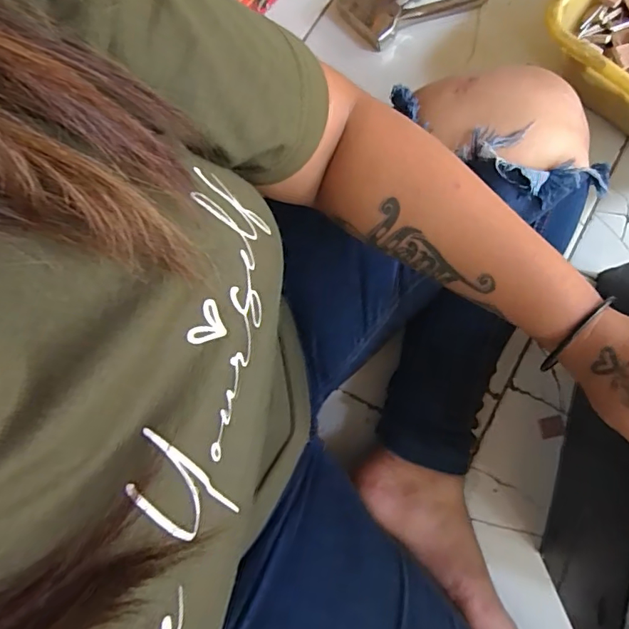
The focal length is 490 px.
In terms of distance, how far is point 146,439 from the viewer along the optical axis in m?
0.204

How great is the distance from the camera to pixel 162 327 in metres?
0.194

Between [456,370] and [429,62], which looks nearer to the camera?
[456,370]

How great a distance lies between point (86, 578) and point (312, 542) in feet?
0.756

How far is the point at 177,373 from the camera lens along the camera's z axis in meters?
0.210

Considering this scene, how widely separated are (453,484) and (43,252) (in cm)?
38.8

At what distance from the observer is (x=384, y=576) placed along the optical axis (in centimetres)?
39.7

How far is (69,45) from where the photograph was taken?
0.538ft

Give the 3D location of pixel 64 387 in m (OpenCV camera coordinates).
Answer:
(-0.071, 0.019, 0.173)

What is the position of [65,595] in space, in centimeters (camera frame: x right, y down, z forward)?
(-6.9, 8.0, 18.3)

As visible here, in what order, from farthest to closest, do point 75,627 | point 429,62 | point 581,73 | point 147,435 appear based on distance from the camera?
point 429,62
point 581,73
point 147,435
point 75,627

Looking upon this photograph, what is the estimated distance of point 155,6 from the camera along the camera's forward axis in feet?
0.624

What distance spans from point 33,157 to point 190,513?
0.135 m

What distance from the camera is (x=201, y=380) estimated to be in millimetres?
214

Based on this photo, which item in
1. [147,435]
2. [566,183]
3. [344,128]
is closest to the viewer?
[147,435]

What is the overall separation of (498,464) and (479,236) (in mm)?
309

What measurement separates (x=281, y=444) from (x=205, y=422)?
133 millimetres

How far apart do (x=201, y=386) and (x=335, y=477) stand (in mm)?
252

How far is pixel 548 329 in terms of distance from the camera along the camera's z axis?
26.2 centimetres

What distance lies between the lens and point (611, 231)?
469mm

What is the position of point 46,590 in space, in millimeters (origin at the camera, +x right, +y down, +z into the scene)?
(-74, 78, 182)

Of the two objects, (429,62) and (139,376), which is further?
(429,62)
